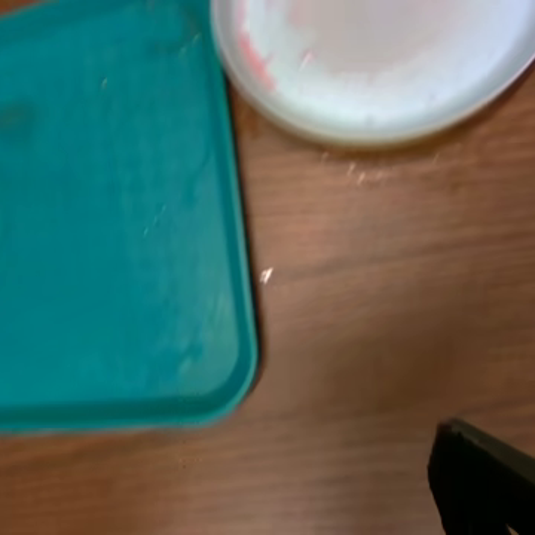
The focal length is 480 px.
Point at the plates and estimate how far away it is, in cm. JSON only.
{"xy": [379, 54], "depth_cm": 28.2}
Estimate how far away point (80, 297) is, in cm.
34.3
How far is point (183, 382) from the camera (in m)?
0.32
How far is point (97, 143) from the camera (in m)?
0.34
